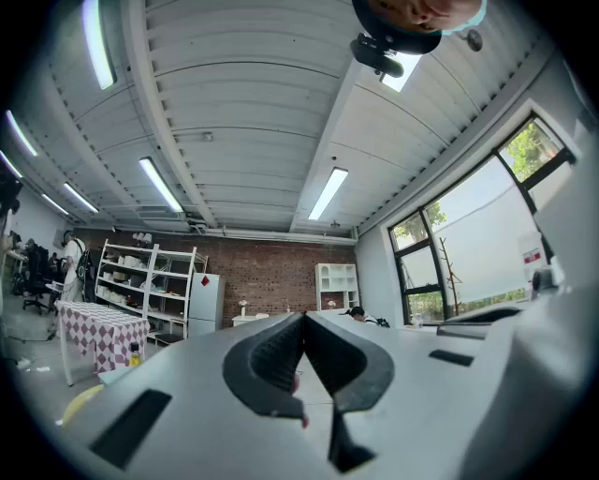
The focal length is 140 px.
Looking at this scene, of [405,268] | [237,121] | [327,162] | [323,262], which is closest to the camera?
[237,121]

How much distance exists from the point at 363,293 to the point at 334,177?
2.97 m

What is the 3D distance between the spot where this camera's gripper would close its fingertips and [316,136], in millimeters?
1913

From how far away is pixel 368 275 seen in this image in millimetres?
3278

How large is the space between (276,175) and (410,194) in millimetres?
2345

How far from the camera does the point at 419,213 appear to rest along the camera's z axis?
2.31m

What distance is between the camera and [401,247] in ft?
9.26

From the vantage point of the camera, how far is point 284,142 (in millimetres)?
1555

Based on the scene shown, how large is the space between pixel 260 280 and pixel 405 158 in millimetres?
3531

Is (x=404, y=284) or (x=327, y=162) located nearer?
(x=327, y=162)

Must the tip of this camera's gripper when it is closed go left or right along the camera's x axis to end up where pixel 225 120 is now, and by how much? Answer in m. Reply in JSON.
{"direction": "left", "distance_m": 0.878}

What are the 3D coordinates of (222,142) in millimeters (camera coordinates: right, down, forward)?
(-1015, -1255, 1458)

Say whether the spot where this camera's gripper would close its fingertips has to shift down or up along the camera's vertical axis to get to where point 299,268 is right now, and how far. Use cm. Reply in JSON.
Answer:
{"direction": "down", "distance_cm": 60.2}

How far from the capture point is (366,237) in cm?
343.9

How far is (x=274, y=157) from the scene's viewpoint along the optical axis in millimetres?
1742

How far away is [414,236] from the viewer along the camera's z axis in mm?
2524

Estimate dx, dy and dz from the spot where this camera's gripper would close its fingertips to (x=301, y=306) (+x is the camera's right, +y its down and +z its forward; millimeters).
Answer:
(-9, 1408, 2920)

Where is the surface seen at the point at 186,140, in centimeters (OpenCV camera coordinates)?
(-149.8, -131.7, 130.6)

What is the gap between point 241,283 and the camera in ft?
9.60

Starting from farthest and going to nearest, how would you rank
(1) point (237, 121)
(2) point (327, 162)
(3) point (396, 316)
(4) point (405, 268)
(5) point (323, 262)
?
(5) point (323, 262)
(4) point (405, 268)
(3) point (396, 316)
(2) point (327, 162)
(1) point (237, 121)

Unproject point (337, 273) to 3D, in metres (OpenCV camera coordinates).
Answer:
(0.843, 0.762, 3.271)

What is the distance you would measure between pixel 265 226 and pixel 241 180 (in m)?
1.55

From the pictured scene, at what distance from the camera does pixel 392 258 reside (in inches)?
110.92

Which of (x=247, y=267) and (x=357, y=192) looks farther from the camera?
(x=247, y=267)

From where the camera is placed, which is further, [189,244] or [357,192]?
[189,244]

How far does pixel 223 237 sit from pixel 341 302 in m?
3.28

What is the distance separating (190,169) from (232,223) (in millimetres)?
1743
